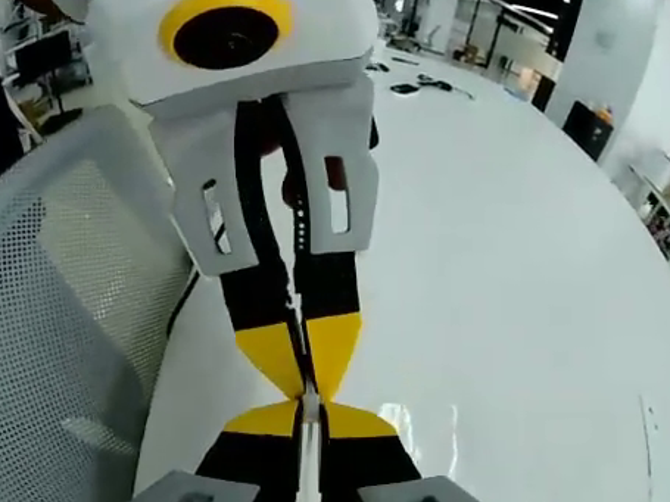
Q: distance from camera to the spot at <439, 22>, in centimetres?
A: 466.2 centimetres
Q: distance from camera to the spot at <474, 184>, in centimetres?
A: 47.4 centimetres
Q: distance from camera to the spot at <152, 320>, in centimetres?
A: 22.6 centimetres
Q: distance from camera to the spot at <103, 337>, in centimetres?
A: 18.1 centimetres
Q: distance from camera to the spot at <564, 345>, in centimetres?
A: 28.6 centimetres
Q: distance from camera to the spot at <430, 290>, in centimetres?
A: 30.3 centimetres
